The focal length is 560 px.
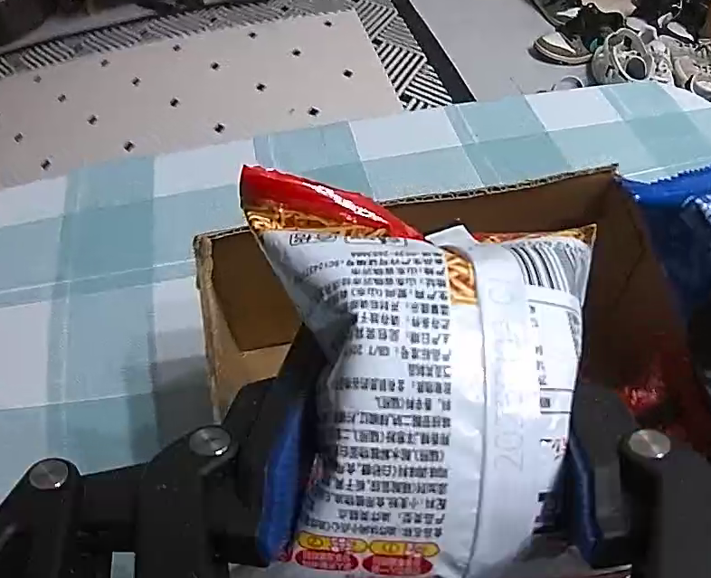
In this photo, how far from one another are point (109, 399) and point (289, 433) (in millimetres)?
300

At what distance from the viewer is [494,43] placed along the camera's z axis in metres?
1.645

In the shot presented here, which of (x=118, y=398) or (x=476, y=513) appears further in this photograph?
(x=118, y=398)

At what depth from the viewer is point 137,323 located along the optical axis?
0.376m

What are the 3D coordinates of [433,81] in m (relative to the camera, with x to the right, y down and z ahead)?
(0.219, -0.593, 1.512)

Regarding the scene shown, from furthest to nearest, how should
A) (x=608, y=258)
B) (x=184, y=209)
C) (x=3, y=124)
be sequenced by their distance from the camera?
1. (x=3, y=124)
2. (x=184, y=209)
3. (x=608, y=258)

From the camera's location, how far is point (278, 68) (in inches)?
60.20

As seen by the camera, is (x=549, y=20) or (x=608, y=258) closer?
(x=608, y=258)

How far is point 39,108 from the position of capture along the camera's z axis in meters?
1.427

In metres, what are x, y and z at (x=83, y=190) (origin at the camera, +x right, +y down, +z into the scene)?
(-0.243, -0.077, 0.447)

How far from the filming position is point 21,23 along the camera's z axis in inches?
60.98

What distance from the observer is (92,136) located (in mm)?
1364

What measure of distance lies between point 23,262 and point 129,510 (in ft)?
1.337

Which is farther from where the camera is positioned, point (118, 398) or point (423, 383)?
point (118, 398)

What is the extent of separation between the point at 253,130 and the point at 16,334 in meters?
1.112

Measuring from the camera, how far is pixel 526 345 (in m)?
0.090

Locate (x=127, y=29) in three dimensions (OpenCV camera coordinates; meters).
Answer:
(-0.813, -0.845, 1.653)

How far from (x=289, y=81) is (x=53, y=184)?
1160 mm

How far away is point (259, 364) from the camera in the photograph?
1.177 ft

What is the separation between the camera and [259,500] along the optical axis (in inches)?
3.04

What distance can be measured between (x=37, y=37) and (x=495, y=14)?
66.55 inches

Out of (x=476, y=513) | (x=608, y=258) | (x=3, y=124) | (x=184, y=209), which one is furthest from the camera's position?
(x=3, y=124)

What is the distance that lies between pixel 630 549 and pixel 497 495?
2.4cm
